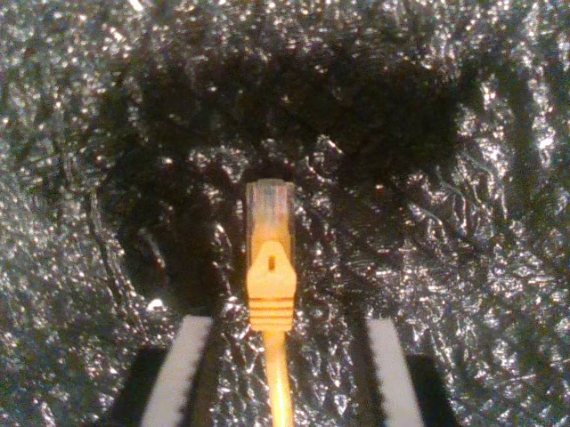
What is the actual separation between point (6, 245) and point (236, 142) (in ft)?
0.204

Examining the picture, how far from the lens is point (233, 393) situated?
6.41 inches

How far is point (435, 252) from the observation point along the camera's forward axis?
0.147 m

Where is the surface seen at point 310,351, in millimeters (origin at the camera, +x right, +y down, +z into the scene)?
(5, 41, 158)

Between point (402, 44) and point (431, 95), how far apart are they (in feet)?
0.045

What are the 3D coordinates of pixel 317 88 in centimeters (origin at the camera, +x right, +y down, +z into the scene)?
(0.6, -2.8, 12.3)

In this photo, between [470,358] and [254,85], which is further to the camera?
[470,358]

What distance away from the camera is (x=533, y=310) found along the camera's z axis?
159mm

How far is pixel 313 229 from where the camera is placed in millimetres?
139

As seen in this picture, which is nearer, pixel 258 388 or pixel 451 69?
pixel 451 69

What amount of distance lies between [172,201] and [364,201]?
48 millimetres

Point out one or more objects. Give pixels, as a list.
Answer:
- cable (272,266)
- clear plug (270,203)

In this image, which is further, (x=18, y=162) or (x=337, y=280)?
(x=337, y=280)

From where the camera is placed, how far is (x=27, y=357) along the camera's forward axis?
5.91 inches

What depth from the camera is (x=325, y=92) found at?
123mm

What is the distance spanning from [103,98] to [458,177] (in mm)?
86

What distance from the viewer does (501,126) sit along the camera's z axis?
13.2cm

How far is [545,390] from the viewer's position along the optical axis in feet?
0.571
